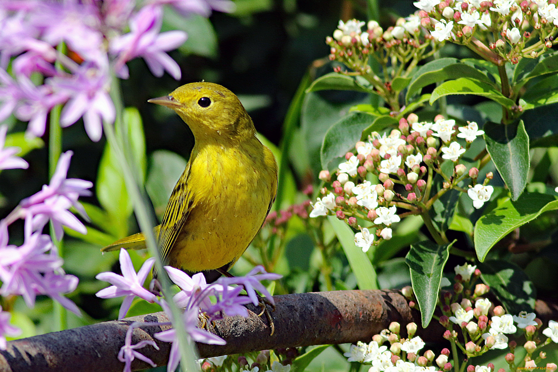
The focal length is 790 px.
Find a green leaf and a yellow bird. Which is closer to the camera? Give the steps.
Green leaf: pixel (470, 90), depth ≈ 27.2 cm
Yellow bird: pixel (214, 184), depth ≈ 30.3 cm
Depths: 27.2 < 30.3
Closer: green leaf
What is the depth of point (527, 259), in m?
0.343
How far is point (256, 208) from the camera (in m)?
0.305
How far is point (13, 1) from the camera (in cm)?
17.7
